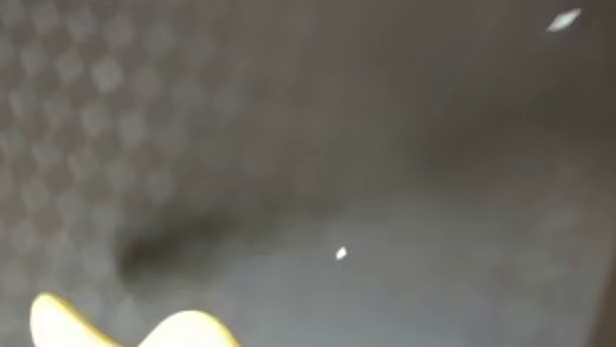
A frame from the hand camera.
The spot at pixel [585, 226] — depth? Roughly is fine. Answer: 222 mm
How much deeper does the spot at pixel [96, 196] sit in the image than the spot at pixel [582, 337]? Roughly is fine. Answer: 44 mm
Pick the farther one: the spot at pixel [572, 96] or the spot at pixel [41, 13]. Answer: the spot at pixel [41, 13]
